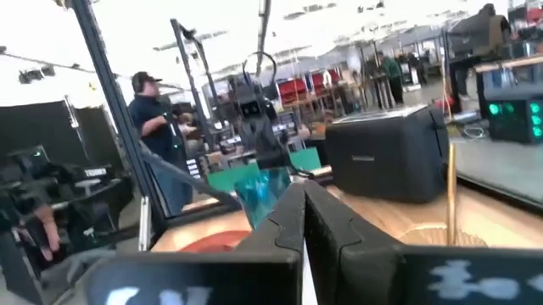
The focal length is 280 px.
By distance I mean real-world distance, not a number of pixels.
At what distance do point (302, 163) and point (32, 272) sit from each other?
9.147 feet

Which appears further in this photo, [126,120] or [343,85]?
[343,85]

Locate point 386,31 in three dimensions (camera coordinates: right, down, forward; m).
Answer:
(2.050, -2.109, 4.815)

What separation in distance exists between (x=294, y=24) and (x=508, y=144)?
3.60 m

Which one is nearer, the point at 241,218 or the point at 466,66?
the point at 241,218

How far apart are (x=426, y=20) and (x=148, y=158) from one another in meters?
5.48

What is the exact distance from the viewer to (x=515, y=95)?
119.74 inches

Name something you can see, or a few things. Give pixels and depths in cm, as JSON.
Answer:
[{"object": "person", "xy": [153, 119], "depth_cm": 240.5}]

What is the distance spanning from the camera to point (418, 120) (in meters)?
0.51

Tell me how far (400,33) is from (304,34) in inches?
66.99

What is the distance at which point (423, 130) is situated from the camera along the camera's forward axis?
1.664ft

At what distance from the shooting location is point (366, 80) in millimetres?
4960

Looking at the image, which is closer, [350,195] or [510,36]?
[350,195]

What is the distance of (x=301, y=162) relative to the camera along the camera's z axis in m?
2.09

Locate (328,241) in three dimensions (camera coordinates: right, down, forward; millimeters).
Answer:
(15, 23, 70)

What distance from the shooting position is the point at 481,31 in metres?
3.69

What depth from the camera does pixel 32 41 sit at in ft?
11.61

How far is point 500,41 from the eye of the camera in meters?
3.51
